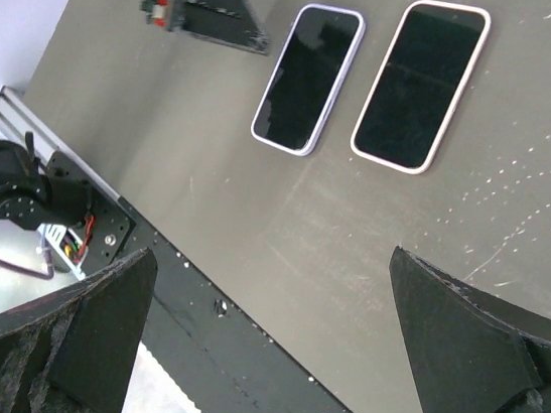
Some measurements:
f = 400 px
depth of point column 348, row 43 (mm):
383
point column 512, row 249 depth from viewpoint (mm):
310
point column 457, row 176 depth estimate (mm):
334
